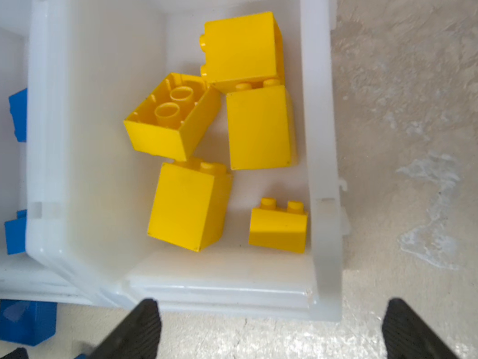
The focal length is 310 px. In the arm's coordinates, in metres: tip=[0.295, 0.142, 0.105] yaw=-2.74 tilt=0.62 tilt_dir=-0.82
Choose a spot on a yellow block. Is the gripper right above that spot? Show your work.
Yellow block: pixel (166, 125)
Where the gripper would land: (294, 273)
Gap right in the picture ≈ -0.067 m
Gap up in the picture ≈ 0.068 m
Picture right, in the arm's axes = (cos(yaw), sin(yaw)) = (cos(-2.74), sin(-2.74)) = (-0.920, -0.391)
Picture up, in the arm's axes = (-sin(yaw), cos(yaw)) = (0.391, -0.920)
Move = gap right × picture right + gap up × picture up = -0.067 × (-0.920, -0.391) + 0.068 × (0.391, -0.920) = (0.088, -0.036) m
New position = tip + move = (0.295, 0.142) + (0.088, -0.036) = (0.383, 0.106) m
Distance to move = √(0.088² + (-0.036)²) = 0.095 m
Lined up (within 0.02 m)? 0.095 ≥ 0.02, so no
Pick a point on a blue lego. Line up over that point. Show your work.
Blue lego: pixel (28, 318)
Where the gripper would land: (294, 273)
Gap right in the picture ≈ -0.188 m
Gap up in the picture ≈ -0.046 m
Picture right, in the arm's axes = (cos(yaw), sin(yaw)) = (cos(-2.74), sin(-2.74)) = (-0.920, -0.391)
Picture up, in the arm's axes = (-sin(yaw), cos(yaw)) = (0.391, -0.920)
Move = gap right × picture right + gap up × picture up = -0.188 × (-0.920, -0.391) + (-0.046) × (0.391, -0.920) = (0.155, 0.116) m
New position = tip + move = (0.295, 0.142) + (0.155, 0.116) = (0.450, 0.258) m
Distance to move = √(0.155² + 0.116²) = 0.194 m
Lined up before moving (within 0.02 m)? 0.194 ≥ 0.02, so no
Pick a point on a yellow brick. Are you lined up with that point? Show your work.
Yellow brick: pixel (242, 42)
Where the gripper would land: (294, 273)
Gap right in the picture ≈ -0.027 m
Gap up in the picture ≈ 0.109 m
Picture right, in the arm's axes = (cos(yaw), sin(yaw)) = (cos(-2.74), sin(-2.74)) = (-0.920, -0.391)
Picture up, in the arm's axes = (-sin(yaw), cos(yaw)) = (0.391, -0.920)
Move = gap right × picture right + gap up × picture up = -0.027 × (-0.920, -0.391) + 0.109 × (0.391, -0.920) = (0.067, -0.090) m
New position = tip + move = (0.295, 0.142) + (0.067, -0.090) = (0.362, 0.052) m
Distance to move = √(0.067² + (-0.090)²) = 0.112 m
Lined up (within 0.02 m)? 0.112 ≥ 0.02, so no
